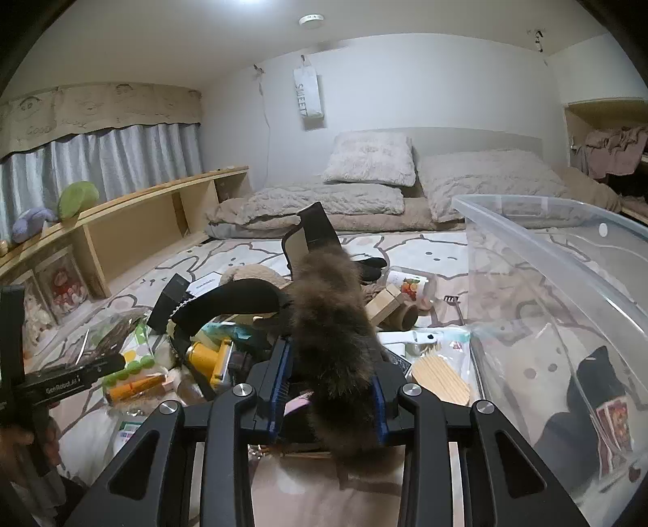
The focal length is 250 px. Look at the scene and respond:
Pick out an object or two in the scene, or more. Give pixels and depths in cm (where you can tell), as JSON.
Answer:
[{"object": "pouch", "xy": [595, 389]}, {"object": "shelf", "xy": [134, 211], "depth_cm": 84.6}, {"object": "container", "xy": [567, 284]}]

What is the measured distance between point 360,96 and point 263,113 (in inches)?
21.43

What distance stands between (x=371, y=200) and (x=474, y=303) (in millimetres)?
668

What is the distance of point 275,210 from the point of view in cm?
93.2

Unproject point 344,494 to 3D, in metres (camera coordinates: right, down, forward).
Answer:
(0.016, 0.196, 0.164)

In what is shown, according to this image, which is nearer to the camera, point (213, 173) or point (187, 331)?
point (187, 331)

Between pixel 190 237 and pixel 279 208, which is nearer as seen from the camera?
pixel 279 208

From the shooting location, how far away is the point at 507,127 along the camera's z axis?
870 mm

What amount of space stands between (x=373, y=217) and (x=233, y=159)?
1.006 m

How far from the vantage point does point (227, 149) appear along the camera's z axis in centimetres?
129.8

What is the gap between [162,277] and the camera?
2.281 ft

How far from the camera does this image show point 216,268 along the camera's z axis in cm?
73.9

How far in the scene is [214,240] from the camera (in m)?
1.029

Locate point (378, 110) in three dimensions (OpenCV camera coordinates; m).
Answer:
(0.259, -0.848, 1.028)

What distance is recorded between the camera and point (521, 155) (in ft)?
2.578

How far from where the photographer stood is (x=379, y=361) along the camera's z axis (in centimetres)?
9.7

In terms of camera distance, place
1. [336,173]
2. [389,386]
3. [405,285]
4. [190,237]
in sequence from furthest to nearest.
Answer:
[190,237] → [336,173] → [405,285] → [389,386]

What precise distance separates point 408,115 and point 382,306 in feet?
3.691
